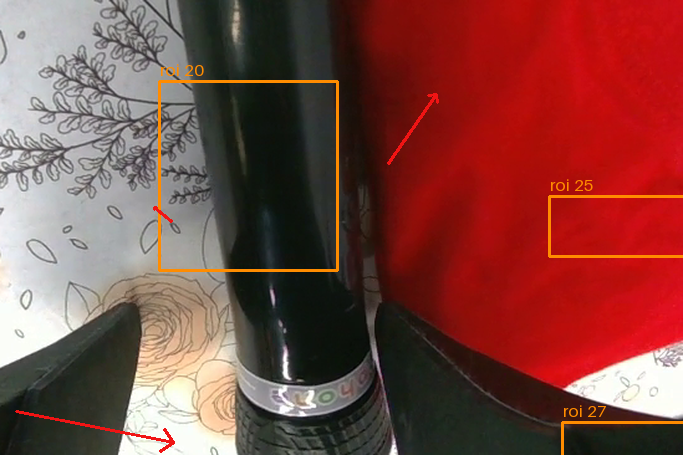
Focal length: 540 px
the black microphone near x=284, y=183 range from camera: 10.5cm.
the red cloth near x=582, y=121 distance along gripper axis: 2.4cm.
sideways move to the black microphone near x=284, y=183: 0.5cm to the right.
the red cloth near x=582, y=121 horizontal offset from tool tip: 7.9cm to the right.
